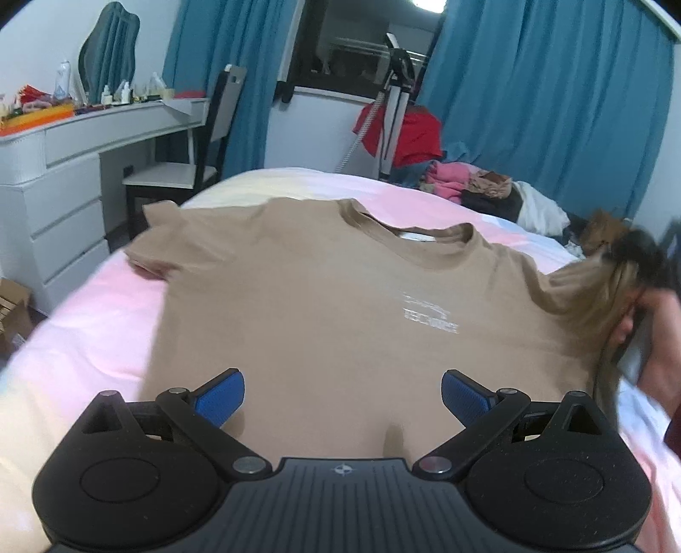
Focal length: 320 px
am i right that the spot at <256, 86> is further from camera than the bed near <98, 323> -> yes
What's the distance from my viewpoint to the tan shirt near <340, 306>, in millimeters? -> 289
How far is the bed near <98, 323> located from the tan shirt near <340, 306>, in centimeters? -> 21.9
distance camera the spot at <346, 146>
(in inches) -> 61.8
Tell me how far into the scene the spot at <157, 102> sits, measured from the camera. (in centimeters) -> 96.0
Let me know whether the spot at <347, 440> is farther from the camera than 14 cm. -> yes
